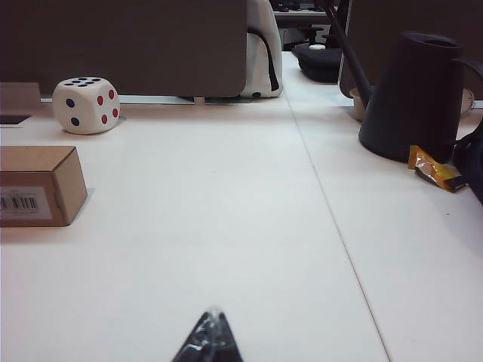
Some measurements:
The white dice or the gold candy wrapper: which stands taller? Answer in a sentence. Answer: It's the white dice.
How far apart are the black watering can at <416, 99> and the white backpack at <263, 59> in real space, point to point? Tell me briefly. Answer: roughly 14.0 inches
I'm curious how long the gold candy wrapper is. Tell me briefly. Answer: Probably 3.1 inches.
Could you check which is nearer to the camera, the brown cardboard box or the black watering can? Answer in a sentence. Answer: The brown cardboard box sits closer.
